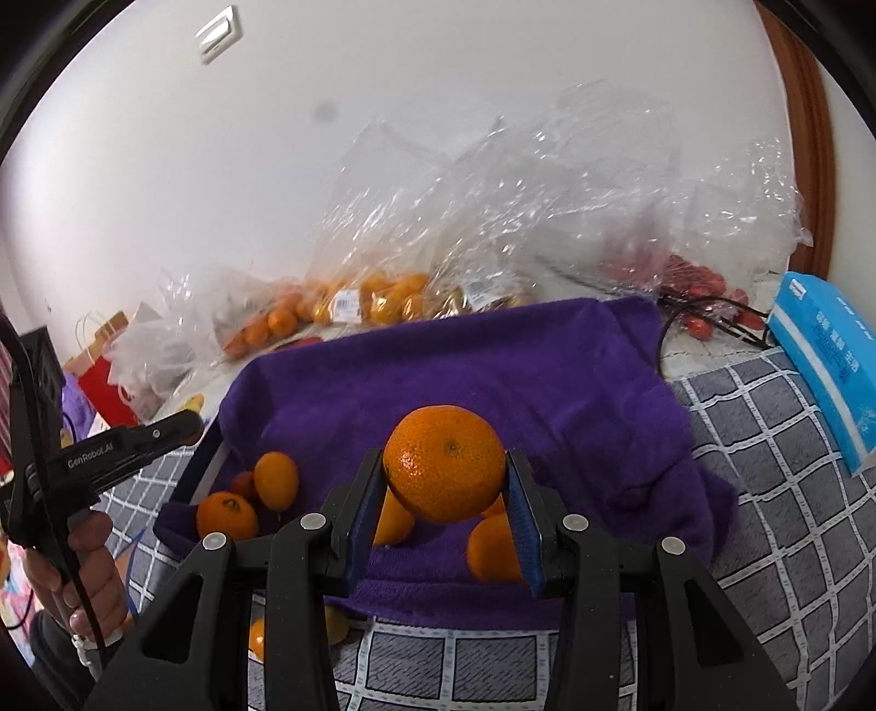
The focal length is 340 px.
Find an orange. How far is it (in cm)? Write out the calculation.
Position in the image: (442, 455)
Edge pixels: (387, 478), (503, 448)
Apparent size = sqrt((503 - 387)^2 + (478 - 448)^2) = 120 px
Real size ≈ 3.9 cm
Depth = focal length * real size / apparent size = 340 * 3.9 / 120 = 11.1 cm
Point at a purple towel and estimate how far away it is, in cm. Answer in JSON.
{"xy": [564, 378], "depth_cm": 22.8}
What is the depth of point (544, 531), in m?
0.07
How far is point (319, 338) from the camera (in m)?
0.38
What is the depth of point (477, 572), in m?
0.12
